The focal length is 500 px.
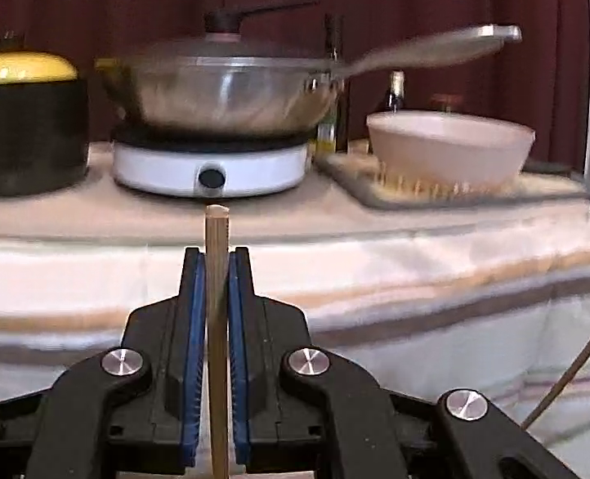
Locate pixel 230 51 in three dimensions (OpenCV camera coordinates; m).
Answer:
(-0.065, -0.195, 0.498)

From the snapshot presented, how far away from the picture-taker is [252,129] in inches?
21.37

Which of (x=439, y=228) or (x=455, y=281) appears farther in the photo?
(x=439, y=228)

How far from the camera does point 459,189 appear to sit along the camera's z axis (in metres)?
0.593

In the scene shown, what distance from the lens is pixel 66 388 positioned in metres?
0.074

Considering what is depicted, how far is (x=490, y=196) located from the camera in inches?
24.09

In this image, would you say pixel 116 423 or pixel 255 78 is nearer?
pixel 116 423

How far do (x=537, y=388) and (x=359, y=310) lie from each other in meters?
0.321

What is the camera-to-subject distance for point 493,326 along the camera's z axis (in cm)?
54.6

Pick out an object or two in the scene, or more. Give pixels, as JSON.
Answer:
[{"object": "chopstick", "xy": [216, 346]}]

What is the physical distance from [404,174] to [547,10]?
57.0 cm

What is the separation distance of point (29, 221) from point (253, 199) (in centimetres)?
26.3

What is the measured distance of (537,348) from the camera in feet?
1.923

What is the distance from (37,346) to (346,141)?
2.063 feet

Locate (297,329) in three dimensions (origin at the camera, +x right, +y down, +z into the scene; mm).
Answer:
(1, 18, 103)

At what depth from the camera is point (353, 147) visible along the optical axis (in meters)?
0.896

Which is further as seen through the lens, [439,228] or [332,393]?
[439,228]

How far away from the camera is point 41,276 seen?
0.446 metres
